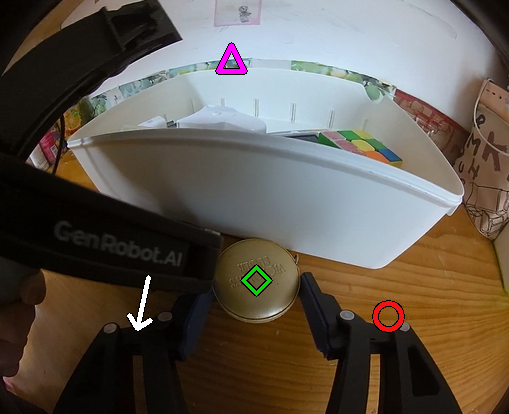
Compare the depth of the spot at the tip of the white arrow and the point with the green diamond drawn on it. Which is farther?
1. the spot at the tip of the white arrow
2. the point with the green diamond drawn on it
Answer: 2.
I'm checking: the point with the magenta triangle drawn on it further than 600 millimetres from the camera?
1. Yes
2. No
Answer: 2.
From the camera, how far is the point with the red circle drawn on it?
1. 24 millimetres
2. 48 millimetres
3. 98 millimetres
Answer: 3.
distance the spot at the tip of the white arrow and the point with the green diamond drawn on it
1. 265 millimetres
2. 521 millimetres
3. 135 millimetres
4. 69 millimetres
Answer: 4.
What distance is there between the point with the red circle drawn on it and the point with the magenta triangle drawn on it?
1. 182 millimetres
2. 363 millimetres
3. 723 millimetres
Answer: 2.
